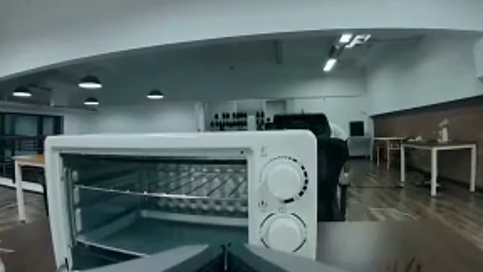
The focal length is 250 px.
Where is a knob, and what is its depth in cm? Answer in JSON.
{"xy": [284, 230], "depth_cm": 26.4}
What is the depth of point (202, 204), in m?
0.558
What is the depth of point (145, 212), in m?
0.563
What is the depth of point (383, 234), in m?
0.545
